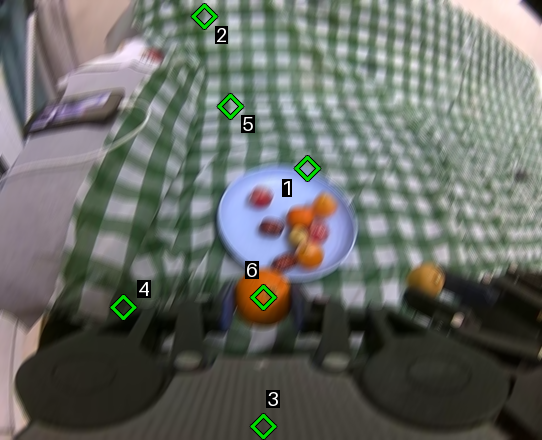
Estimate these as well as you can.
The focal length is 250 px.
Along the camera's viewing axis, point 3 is 0.038 meters out.
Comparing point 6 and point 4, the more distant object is point 4.
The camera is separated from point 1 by 0.445 meters.
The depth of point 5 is 0.559 meters.
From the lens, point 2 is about 0.456 meters away.
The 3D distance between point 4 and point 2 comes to 0.653 meters.
